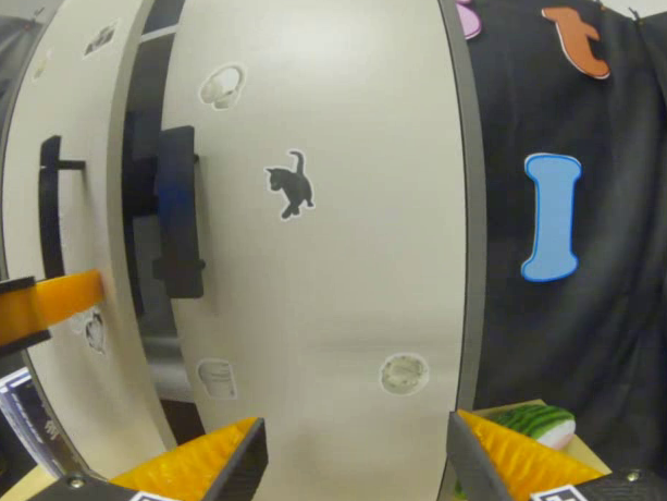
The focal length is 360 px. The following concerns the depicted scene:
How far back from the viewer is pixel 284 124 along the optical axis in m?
0.252

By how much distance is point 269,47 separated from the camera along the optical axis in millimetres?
244

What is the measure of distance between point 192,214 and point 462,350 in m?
0.240

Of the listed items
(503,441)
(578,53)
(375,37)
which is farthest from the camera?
(578,53)

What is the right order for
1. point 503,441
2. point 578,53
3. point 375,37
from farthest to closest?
point 578,53, point 375,37, point 503,441

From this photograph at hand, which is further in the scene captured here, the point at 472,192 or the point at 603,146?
the point at 603,146

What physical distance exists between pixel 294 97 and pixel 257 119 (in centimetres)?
3.5

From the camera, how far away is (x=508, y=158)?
555 mm

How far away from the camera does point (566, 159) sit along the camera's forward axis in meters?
0.538

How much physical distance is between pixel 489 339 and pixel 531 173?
0.366 metres

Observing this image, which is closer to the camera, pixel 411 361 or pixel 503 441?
pixel 503 441

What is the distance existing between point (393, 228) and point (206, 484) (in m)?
0.218

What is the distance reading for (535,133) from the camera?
1.777 feet

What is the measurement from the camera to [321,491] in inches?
11.42

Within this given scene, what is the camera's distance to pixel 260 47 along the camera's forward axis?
24.4 cm

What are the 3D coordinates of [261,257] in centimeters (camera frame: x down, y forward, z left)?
(0.6, 26.5, 5.6)

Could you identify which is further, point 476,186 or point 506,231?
point 506,231

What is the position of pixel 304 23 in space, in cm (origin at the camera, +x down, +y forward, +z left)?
(-22.3, 23.8, 2.8)

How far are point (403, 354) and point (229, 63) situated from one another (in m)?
0.313

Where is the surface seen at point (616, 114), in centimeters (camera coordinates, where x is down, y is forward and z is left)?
(-35.5, 50.9, -60.1)

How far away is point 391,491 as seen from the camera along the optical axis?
28.3cm

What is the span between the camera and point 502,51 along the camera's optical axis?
1.732 feet

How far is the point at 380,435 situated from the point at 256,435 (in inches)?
7.83
